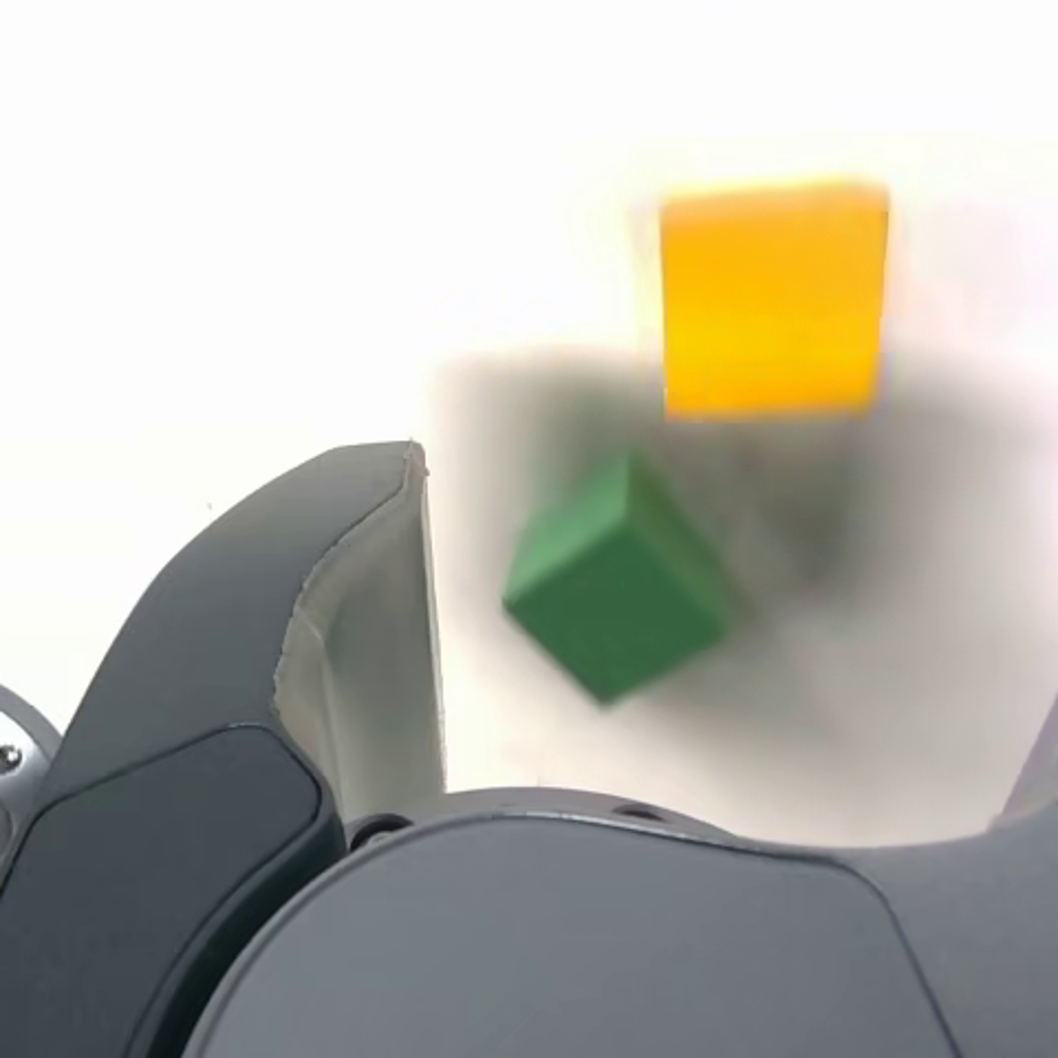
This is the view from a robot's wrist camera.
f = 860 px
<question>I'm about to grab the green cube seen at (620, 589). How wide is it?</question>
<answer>about 0.051 m</answer>
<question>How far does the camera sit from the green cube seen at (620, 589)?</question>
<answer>about 0.203 m</answer>
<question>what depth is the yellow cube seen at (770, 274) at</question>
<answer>about 0.163 m</answer>
